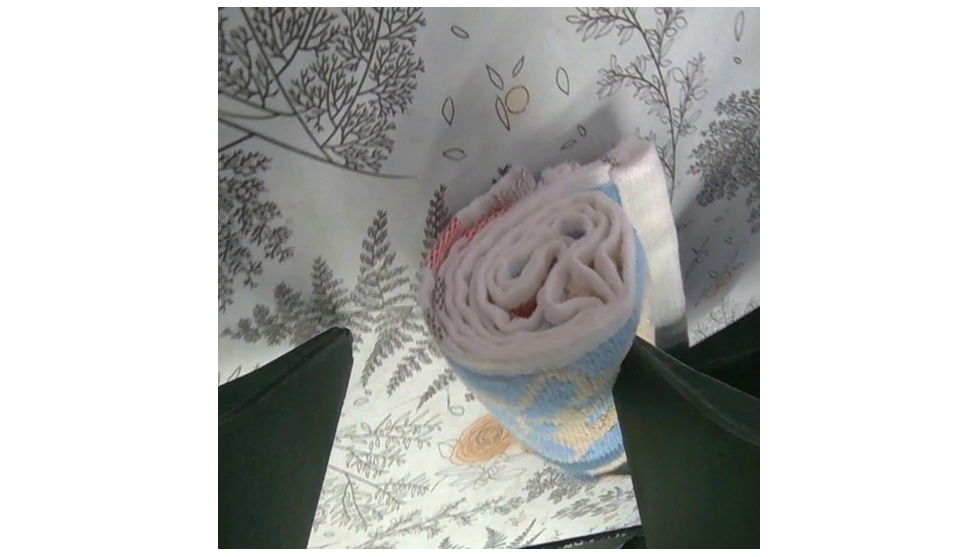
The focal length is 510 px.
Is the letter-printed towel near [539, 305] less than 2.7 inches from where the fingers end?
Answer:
Yes.
